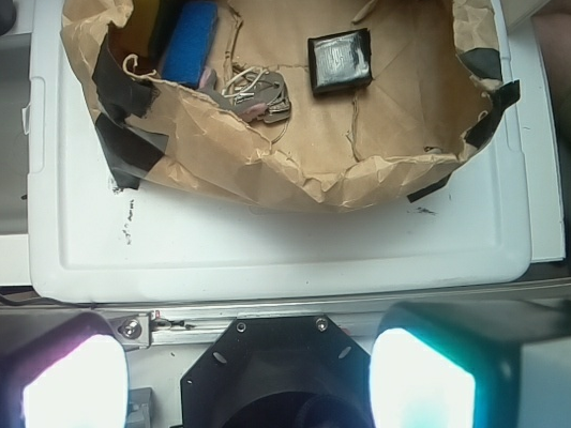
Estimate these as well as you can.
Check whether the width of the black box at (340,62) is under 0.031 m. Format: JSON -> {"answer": false}
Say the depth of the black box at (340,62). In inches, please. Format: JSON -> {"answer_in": 10.6}
